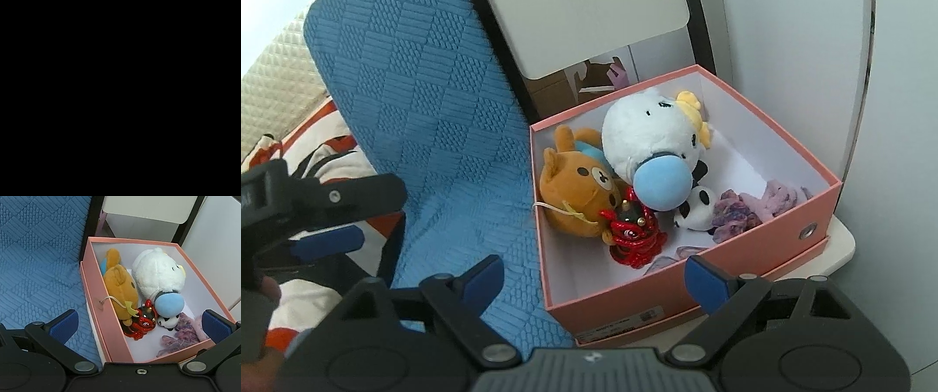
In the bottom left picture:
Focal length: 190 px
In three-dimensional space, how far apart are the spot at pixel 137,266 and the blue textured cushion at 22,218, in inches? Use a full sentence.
The distance from the spot at pixel 137,266 to the blue textured cushion at 22,218 is 13.2 in.
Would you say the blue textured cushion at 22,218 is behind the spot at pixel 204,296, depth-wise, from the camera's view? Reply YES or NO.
NO
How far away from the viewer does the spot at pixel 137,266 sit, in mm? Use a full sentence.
The spot at pixel 137,266 appears at a camera distance of 496 mm.
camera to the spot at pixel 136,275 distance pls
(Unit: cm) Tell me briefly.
The spot at pixel 136,275 sits 50.4 cm from the camera.
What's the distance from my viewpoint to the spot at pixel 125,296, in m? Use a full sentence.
From the lens, the spot at pixel 125,296 is about 0.445 m away.
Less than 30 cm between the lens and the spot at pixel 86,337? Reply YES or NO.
NO
